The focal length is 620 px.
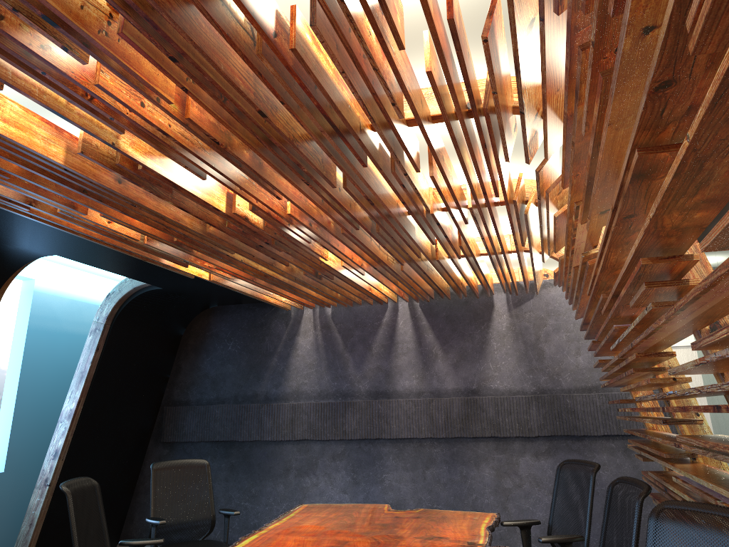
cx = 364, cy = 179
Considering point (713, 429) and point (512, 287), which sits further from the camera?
point (512, 287)

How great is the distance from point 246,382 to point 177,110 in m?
6.21

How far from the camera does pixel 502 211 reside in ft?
21.9

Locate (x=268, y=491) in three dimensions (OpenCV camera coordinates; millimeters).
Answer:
(-1207, 3901, 7809)

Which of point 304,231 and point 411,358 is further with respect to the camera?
point 411,358

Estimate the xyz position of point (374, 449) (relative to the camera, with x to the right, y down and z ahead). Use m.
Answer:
(0.13, 3.29, 7.63)

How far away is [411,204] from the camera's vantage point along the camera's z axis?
4468 millimetres

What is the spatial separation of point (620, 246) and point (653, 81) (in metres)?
1.60

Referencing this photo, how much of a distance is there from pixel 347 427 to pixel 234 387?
167cm

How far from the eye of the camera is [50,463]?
6.95 m

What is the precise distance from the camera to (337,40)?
256 centimetres

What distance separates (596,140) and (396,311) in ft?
19.6

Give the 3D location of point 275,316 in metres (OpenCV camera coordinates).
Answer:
(-1.22, 1.88, 8.57)

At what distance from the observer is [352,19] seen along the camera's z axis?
7.49 feet

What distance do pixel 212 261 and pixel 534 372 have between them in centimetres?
410

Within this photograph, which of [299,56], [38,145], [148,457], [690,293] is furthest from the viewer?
[148,457]

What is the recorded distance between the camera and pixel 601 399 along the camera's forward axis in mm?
7119

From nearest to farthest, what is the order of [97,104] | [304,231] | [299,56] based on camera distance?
1. [299,56]
2. [97,104]
3. [304,231]

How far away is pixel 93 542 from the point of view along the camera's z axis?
3938 millimetres

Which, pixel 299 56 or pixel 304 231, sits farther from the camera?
pixel 304 231

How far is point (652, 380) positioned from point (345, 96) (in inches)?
86.3

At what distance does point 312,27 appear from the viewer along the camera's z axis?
2304mm

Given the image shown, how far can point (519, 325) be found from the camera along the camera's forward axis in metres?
7.66
